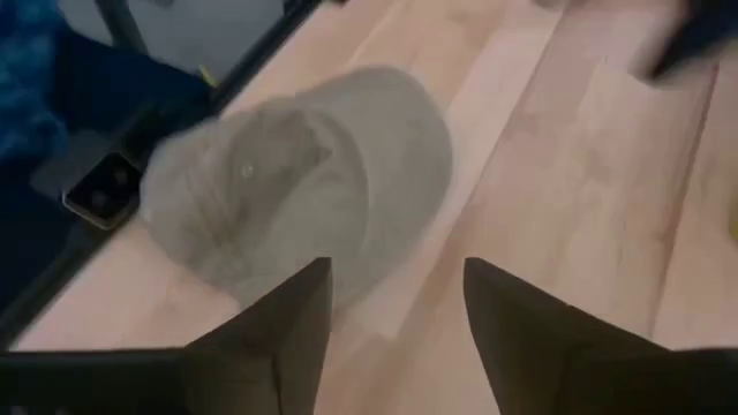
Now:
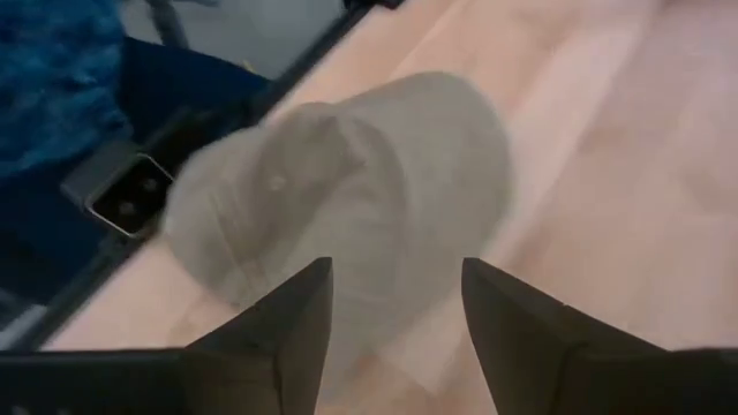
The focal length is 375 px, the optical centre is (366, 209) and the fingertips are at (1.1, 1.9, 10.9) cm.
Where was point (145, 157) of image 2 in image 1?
[116, 151]
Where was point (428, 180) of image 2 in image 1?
[383, 167]
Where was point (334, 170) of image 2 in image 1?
[300, 159]
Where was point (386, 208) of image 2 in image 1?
[350, 192]
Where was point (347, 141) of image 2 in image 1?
[314, 132]
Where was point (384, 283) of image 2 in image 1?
[349, 252]
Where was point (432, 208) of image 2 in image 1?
[387, 191]
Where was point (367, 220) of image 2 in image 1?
[333, 201]
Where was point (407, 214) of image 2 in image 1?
[368, 198]
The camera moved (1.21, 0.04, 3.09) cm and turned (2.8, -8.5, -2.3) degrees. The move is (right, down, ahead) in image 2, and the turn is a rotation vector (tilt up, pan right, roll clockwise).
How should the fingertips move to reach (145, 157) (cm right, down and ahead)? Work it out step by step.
Same point in image 1: (116, 151)
Lens distortion: small
Without the rotation = (116, 151) rotated by (-2.8, 8.5, 2.3) degrees = (193, 165)
Disparity in x = 193 − 145 = 48 px
Pixels from centre = 193 − 366 = -173 px
Depth = (focal length × move right − pixels from centre × move ahead) / disparity = (375 × 1.21 − (-173) × 3.09) / 48 = (453.75 − (-534.57)) / 48 = 988.32 / 48 = 20.6 cm
Right of the camera = (x − centre x) × depth / focal length = (145 − 366) × 20.6 / 375 = -12.1 cm
Down from the camera = (y − centre y) × depth / focal length = (157 − 209) × 20.6 / 375 = -2.9 cm
From the fingertips = (right, down, depth) − fingertips = (-12.1, -2.9, 20.6) − (1.1, 1.9, 10.9) = (-13.2, -4.8, 9.7) cm
Between the fingers? no
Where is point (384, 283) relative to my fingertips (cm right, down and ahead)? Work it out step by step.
Same point in image 1: (349, 252)
Lens distortion: small
Without the rotation = (349, 252) rotated by (-2.8, 8.5, 2.3) degrees = (403, 271)
Disparity in x = 403 − 384 = 19 px
Pixels from centre = 403 − 366 = 37 px
Depth = (focal length × move right − pixels from centre × move ahead) / disparity = (375 × 1.21 − 37 × 3.09) / 19 = (453.75 − 114.33) / 19 = 339.42 / 19 = 17.9 cm
Right of the camera = (x − centre x) × depth / focal length = (384 − 366) × 17.9 / 375 = 0.9 cm
Down from the camera = (y − centre y) × depth / focal length = (283 − 209) × 17.9 / 375 = 3.5 cm
From the fingertips = (right, down, depth) − fingertips = (0.9, 3.5, 17.9) − (1.1, 1.9, 10.9) = (-0.2, 1.6, 7.0) cm
Between the fingers? no
